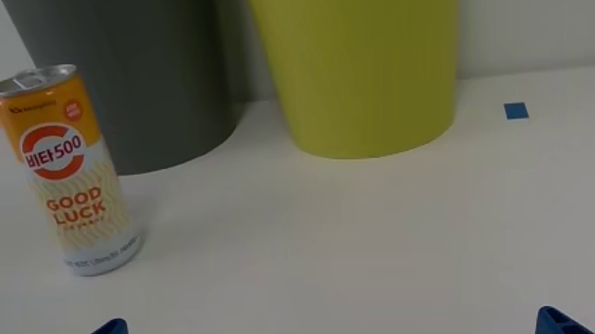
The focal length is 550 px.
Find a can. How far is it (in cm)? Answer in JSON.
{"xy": [52, 123], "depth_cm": 32.3}
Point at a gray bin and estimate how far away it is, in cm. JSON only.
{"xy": [136, 3], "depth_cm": 44.2}
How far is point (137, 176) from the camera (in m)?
0.506
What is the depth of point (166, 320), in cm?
31.8
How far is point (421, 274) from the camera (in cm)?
32.0
